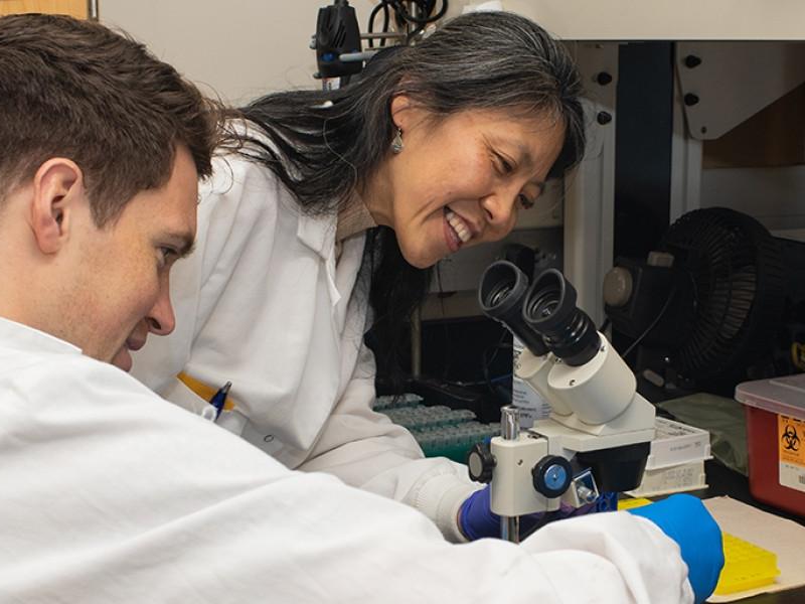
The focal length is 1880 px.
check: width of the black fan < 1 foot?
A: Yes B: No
A

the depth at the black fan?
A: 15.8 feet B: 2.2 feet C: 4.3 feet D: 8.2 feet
D

